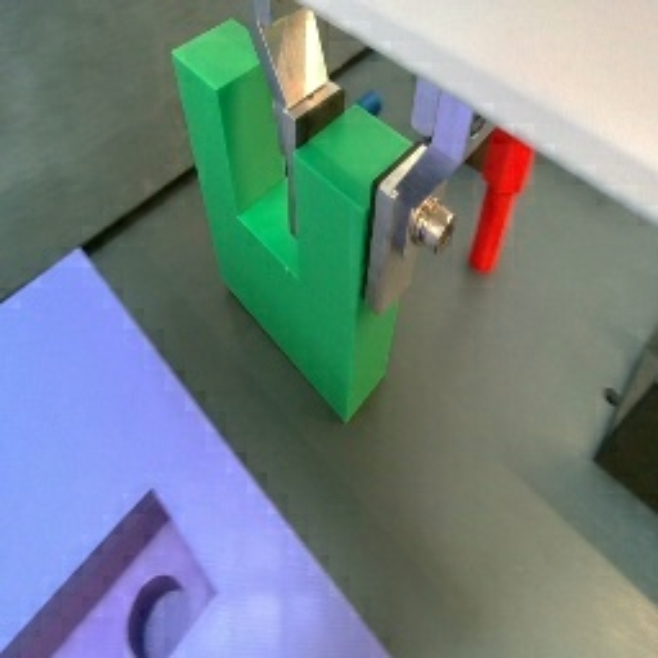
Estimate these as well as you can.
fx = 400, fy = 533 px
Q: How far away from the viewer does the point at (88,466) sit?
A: 130 mm
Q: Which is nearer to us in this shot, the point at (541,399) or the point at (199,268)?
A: the point at (541,399)
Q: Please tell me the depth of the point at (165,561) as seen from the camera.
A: 134 mm
